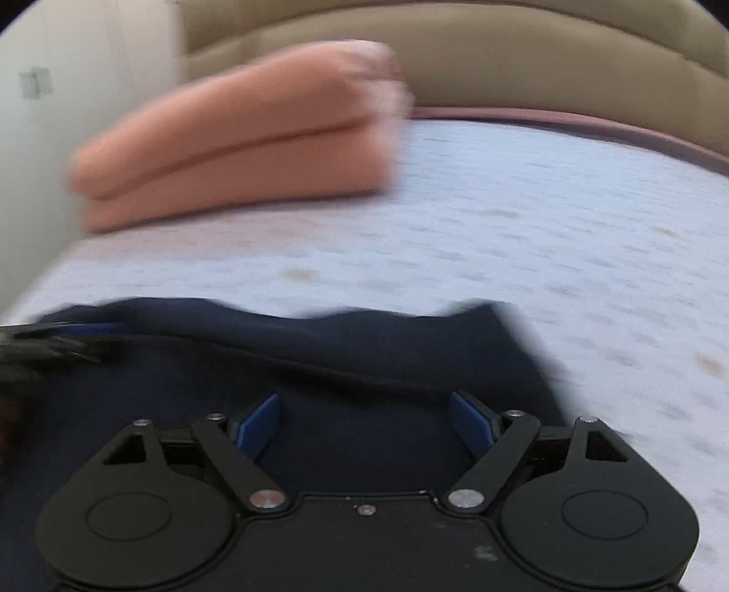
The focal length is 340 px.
does the folded pink-orange blanket at (246, 137) sit further than 50 cm away from the lens
[A] No
[B] Yes
A
how much further back is the surface at (308, 102) compared to the surface at (632, 430)
[A] 19.0 cm
[B] 9.2 cm
[C] 4.5 cm
A
How far apart, point to point, are the beige padded headboard at (501, 55) and the folded pink-orange blanket at (246, 137)?
[A] 98.0 cm
[B] 140.0 cm
[C] 68.5 cm
[D] 47.9 cm
C
What distance is the beige padded headboard at (501, 55) from the camera at?
[A] 8.7 cm
[B] 16.7 cm
[C] 60.6 cm
[D] 31.8 cm
C
I want to know how far the patterned white bedsheet at (547, 228) is from the camera.
[A] 14.5 cm
[B] 30.5 cm
B
